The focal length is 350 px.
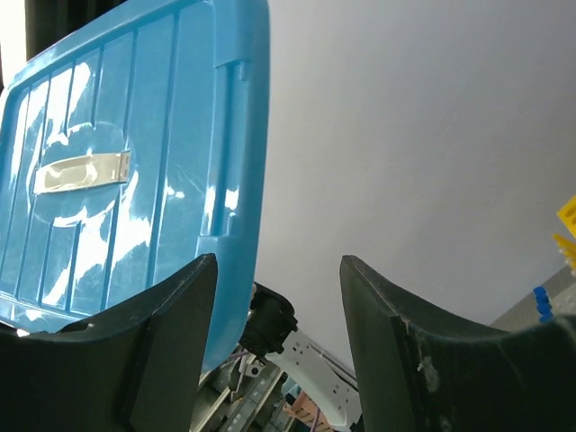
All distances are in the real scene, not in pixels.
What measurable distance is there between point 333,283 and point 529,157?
0.519 meters

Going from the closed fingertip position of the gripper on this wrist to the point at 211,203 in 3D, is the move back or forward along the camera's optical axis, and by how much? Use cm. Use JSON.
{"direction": "forward", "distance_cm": 3.1}

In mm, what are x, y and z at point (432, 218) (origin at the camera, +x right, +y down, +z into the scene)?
(315, -4, 744)

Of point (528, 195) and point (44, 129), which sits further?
point (528, 195)

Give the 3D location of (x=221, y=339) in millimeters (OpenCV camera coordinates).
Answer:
(-30, 58, 172)

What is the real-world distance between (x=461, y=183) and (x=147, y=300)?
71.6 cm

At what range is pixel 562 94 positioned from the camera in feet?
1.862

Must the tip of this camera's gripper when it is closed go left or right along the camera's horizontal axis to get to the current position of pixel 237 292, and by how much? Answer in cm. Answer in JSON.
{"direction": "left", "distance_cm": 2.1}

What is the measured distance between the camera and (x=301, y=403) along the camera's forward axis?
1.138 metres

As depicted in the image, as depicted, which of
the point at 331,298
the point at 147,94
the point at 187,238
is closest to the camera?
the point at 187,238

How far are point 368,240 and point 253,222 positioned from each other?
691mm

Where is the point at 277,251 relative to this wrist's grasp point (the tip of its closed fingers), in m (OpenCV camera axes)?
(-0.013, 0.069, 0.830)

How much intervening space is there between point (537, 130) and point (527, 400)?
71.3cm

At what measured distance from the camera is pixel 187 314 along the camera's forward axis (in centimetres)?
10.5

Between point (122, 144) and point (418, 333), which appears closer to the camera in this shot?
point (418, 333)

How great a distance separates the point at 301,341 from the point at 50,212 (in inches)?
17.45

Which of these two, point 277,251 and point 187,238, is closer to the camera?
point 187,238

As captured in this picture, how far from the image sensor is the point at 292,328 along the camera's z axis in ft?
1.991

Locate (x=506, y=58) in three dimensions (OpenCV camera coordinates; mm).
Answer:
(371, -268, 581)

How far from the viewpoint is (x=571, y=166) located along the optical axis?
0.598 meters

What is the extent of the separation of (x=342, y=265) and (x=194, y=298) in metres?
0.061

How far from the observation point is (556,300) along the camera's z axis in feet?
1.645

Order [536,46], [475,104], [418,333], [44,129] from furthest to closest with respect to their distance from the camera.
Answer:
1. [475,104]
2. [536,46]
3. [44,129]
4. [418,333]

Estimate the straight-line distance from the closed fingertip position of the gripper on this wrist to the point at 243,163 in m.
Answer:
0.059

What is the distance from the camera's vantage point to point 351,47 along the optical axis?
2.248 feet

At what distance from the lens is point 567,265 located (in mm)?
587

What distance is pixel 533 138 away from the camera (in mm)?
607
